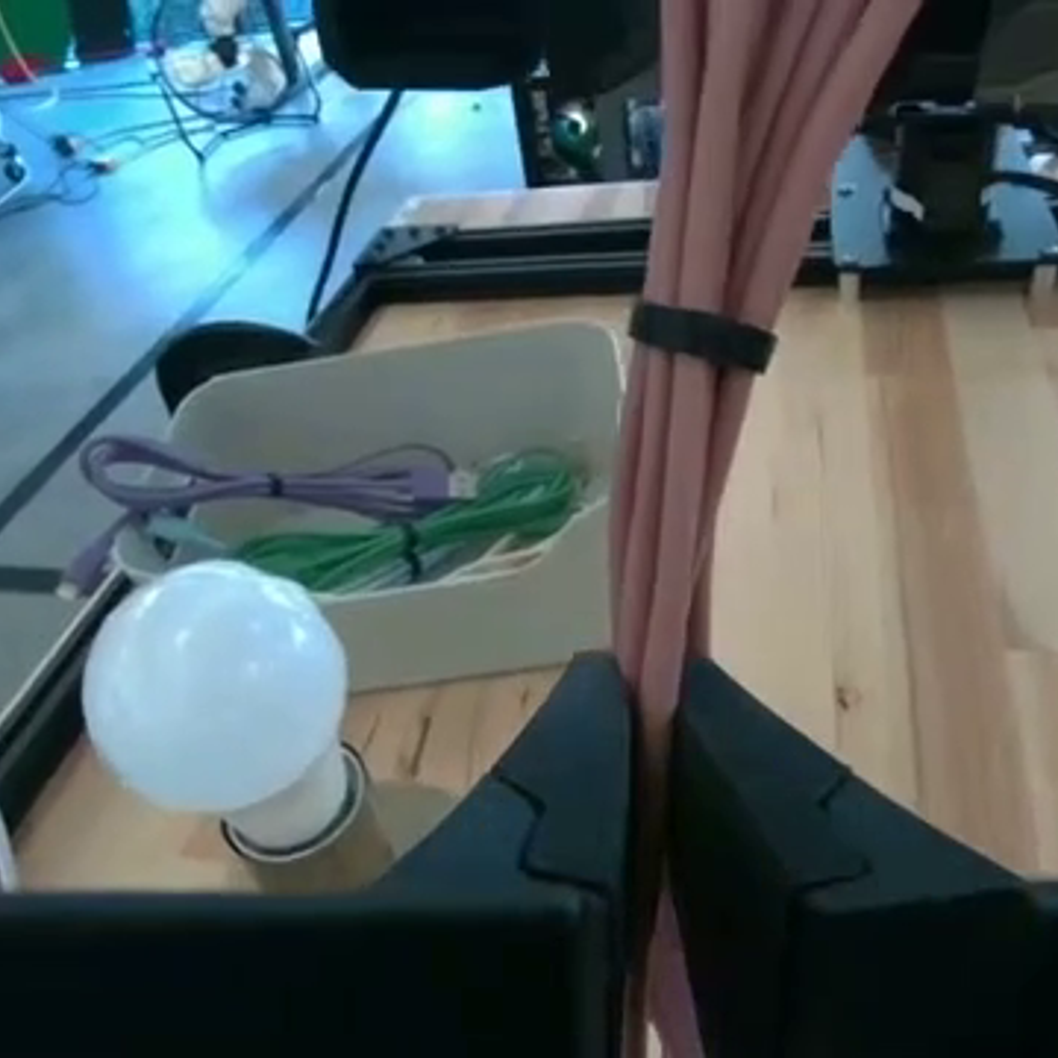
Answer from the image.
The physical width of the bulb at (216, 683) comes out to 0.055 m.
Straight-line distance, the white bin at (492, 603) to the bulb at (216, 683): 0.146 m.
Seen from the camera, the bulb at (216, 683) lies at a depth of 0.204 m.
